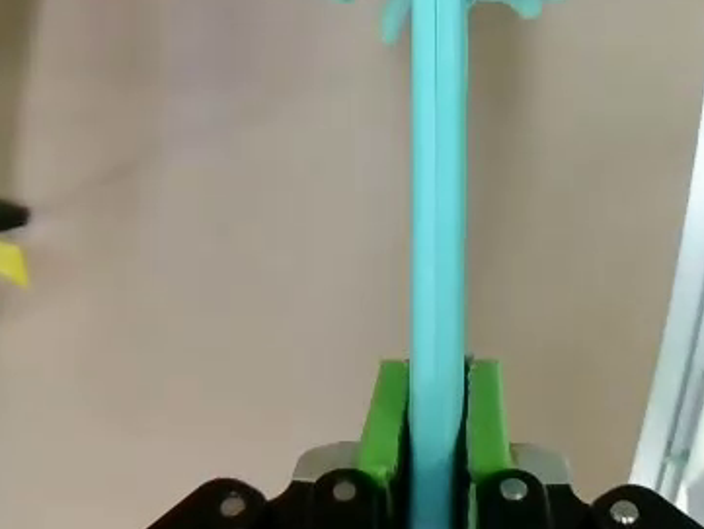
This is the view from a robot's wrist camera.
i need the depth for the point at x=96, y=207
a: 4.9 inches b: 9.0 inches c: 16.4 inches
c
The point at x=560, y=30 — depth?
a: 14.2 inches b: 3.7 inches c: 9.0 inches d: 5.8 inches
a
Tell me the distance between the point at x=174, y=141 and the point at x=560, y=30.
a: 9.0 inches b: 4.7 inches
a
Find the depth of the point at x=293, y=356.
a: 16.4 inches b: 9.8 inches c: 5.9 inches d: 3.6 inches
a
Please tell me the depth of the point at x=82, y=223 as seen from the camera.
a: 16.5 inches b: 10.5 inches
a
